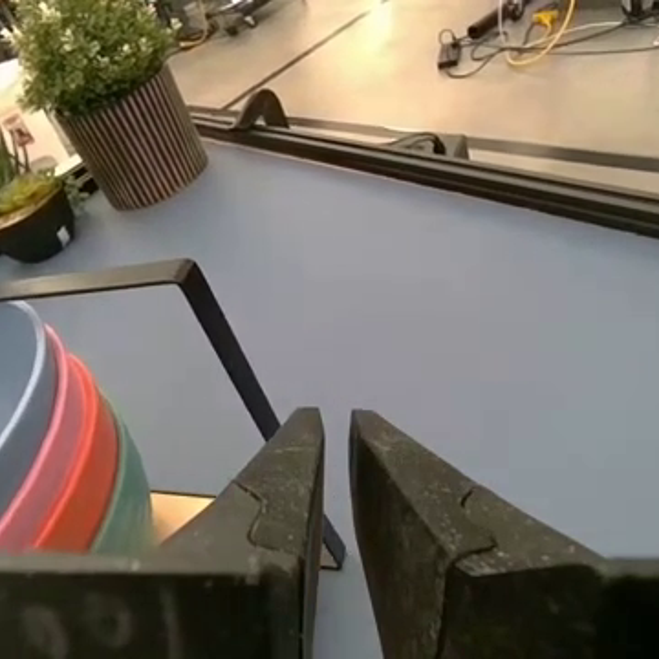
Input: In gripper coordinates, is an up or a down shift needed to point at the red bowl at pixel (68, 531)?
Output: Down
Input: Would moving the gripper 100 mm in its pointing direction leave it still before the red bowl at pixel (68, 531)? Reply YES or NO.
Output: NO
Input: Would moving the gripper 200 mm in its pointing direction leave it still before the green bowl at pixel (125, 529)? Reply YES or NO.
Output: NO
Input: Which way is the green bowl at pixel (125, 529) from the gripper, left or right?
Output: Left
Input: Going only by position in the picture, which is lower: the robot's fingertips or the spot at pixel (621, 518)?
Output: The spot at pixel (621, 518)
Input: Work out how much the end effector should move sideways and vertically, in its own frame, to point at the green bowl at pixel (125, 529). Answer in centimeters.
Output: Left 6.5 cm, down 7.9 cm
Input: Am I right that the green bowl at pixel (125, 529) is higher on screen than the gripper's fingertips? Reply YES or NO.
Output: NO
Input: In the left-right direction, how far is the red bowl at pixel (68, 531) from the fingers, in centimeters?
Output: Left 7.5 cm
